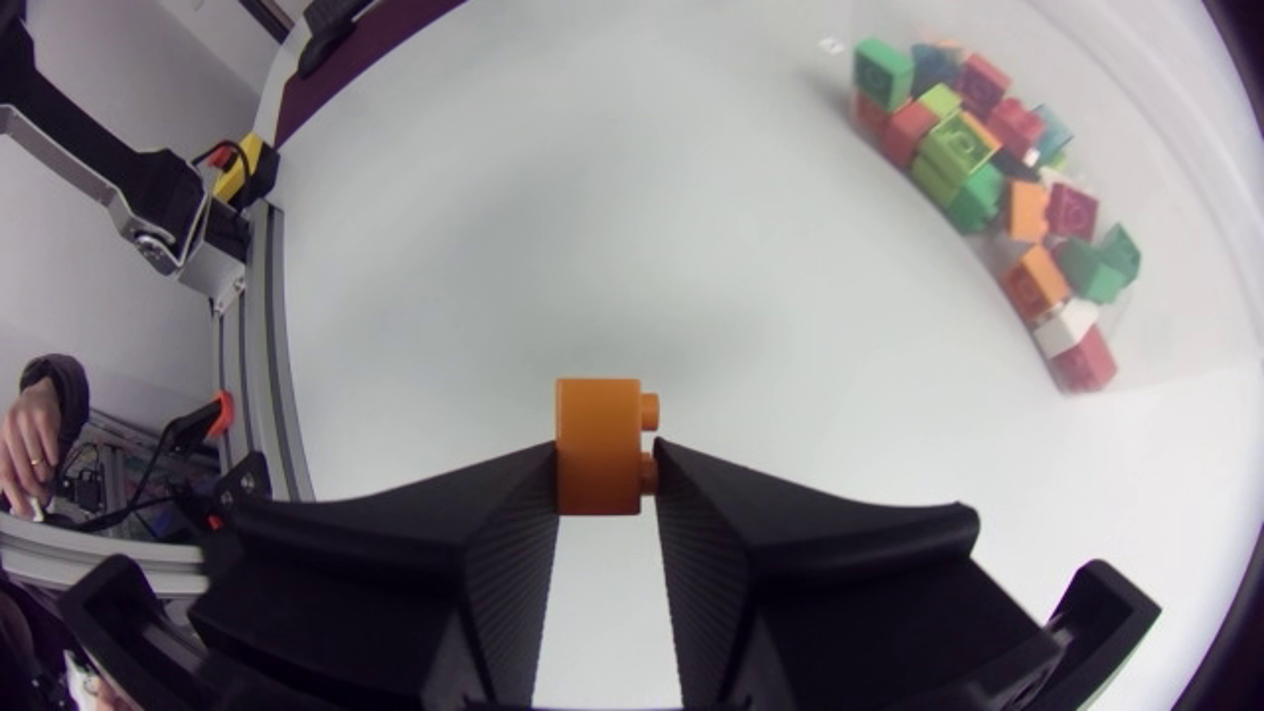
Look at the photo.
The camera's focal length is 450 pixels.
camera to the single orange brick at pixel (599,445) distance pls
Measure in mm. Its depth is about 98 millimeters.
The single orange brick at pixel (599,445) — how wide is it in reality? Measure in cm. Looks like 1.9 centimeters.
